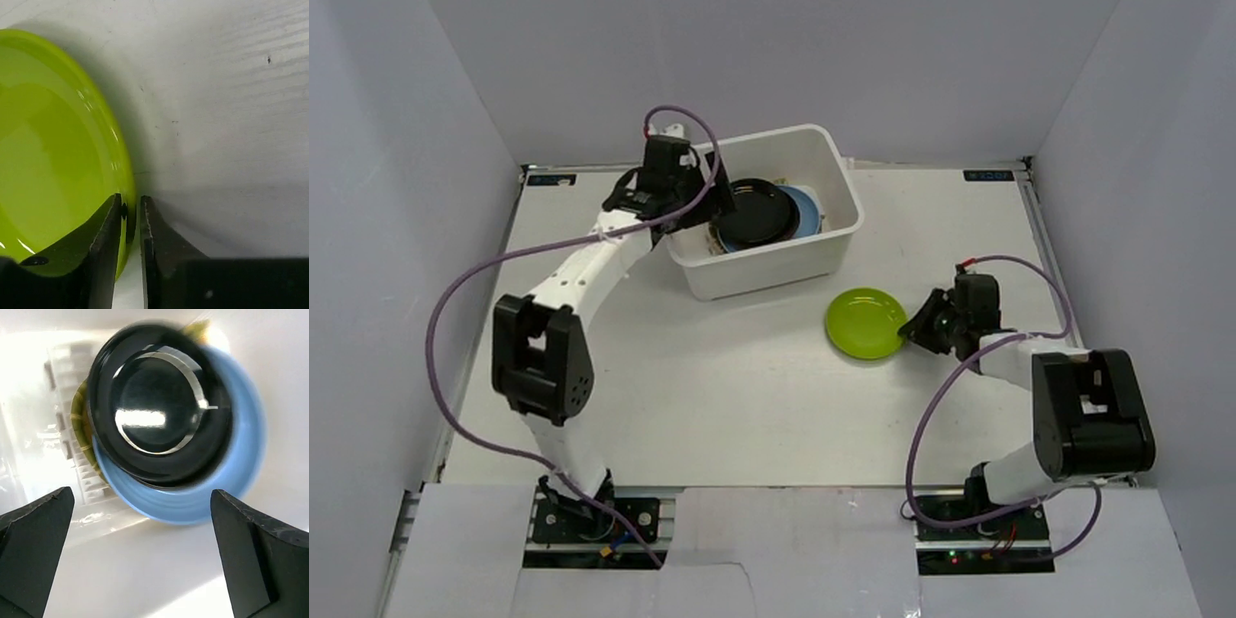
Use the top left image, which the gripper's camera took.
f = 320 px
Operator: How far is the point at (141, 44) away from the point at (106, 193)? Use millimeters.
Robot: 71 mm
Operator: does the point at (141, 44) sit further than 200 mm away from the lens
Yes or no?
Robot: no
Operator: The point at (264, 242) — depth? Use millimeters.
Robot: 126 mm
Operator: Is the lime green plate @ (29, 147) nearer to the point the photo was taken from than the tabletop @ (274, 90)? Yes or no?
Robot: no
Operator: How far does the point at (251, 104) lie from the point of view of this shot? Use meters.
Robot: 0.118 m
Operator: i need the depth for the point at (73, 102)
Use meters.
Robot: 0.152 m
